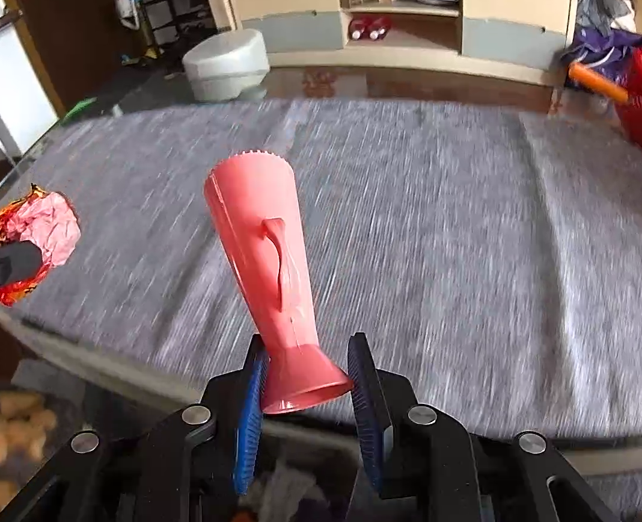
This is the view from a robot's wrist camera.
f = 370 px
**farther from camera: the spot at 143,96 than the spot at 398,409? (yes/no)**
Yes

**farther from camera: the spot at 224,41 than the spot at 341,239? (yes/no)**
Yes

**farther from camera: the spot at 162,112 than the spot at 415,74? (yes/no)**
No

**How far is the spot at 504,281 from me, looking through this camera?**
Approximately 268 mm

